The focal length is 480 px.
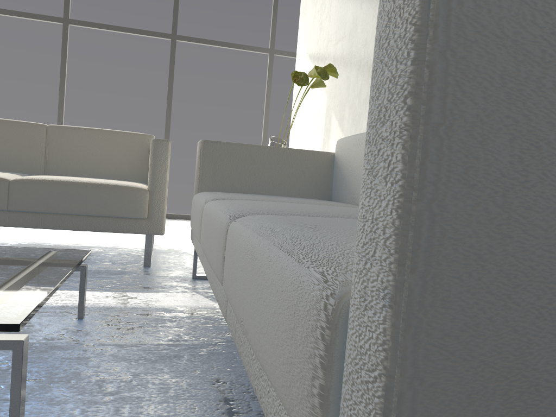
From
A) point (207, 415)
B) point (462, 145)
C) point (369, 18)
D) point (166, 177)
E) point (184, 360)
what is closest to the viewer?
point (462, 145)

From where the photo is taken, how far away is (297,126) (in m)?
3.67

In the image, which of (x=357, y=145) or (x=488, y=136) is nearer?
(x=488, y=136)

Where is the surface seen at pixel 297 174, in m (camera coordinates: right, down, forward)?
(0.08, -0.15, 2.11)

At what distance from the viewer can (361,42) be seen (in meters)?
2.54

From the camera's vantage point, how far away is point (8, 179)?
6.73ft

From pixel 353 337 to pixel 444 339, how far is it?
0.07 m

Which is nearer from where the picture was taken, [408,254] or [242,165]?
[408,254]

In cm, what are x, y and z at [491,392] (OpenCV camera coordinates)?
(13, 11, 29)

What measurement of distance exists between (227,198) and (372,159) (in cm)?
122

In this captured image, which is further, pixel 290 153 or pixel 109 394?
pixel 290 153

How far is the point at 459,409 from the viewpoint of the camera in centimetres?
29

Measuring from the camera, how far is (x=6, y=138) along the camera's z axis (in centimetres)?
256

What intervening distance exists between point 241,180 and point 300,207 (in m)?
0.95

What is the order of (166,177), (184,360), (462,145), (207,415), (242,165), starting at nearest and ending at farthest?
(462,145) < (207,415) < (184,360) < (242,165) < (166,177)

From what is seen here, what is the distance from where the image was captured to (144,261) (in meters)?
2.21

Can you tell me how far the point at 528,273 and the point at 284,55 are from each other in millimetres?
4827

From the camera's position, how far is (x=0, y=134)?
2554 millimetres

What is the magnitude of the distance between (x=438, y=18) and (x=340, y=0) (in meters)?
2.88

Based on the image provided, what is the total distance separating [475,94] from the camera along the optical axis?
274 mm

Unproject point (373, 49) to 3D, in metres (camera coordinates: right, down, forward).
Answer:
(0.47, -0.79, 2.38)

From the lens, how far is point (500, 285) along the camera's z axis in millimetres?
287

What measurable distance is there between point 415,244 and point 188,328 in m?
1.19
